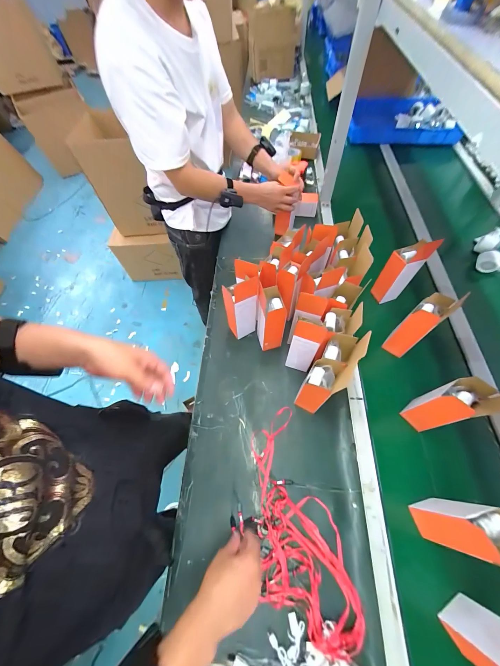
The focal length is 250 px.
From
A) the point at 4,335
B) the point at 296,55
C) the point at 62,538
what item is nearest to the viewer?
the point at 62,538

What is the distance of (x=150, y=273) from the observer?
182.2 centimetres

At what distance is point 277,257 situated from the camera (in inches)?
25.97

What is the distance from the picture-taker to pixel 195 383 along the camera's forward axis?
1491 millimetres

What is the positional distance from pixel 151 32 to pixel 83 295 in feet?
6.00

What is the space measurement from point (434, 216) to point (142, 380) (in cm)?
153.0

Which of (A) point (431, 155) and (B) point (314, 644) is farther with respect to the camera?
(A) point (431, 155)

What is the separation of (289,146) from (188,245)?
0.68 m

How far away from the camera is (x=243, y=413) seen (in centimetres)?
63.6

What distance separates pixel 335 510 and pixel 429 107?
1568mm

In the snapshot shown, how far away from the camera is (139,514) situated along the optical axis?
1.184 ft

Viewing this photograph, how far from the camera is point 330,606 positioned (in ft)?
1.47

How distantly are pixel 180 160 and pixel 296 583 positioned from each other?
0.97m

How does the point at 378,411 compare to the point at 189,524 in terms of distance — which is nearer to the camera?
the point at 189,524

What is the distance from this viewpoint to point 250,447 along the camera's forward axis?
1.949 ft

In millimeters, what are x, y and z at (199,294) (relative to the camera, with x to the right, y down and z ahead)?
(-244, -183, 1193)

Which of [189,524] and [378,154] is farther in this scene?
[378,154]

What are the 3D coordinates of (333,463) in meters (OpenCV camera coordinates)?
(0.195, 0.307, 0.570)

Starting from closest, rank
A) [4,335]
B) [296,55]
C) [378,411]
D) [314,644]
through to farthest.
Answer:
1. [4,335]
2. [314,644]
3. [378,411]
4. [296,55]

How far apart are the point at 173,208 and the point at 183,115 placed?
301 millimetres

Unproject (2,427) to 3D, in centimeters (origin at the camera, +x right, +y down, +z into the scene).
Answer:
(-24.5, 9.4, 24.2)

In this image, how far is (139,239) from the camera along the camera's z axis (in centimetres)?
162.0

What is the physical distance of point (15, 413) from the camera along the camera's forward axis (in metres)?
0.26
